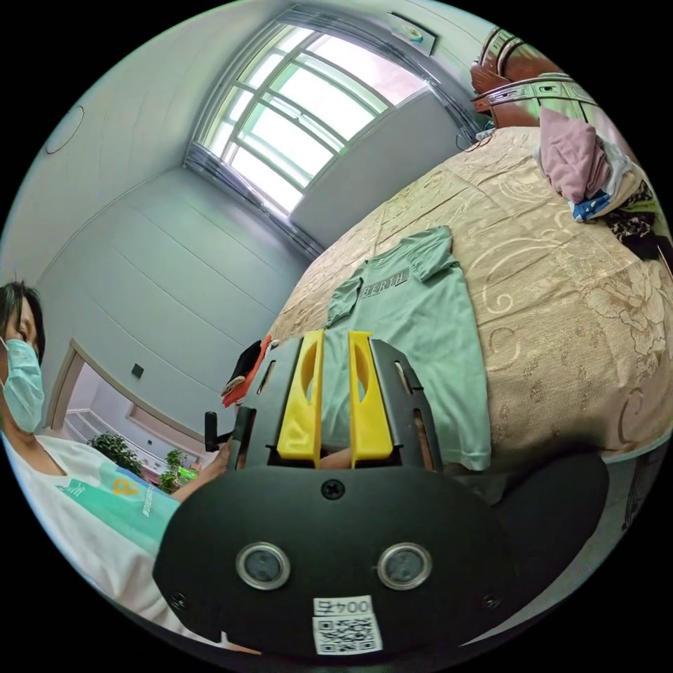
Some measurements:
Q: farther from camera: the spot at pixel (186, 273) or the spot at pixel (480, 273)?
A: spot at pixel (186, 273)
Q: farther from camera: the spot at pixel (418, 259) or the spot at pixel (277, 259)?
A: spot at pixel (277, 259)
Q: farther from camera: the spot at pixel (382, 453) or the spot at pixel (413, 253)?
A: spot at pixel (413, 253)
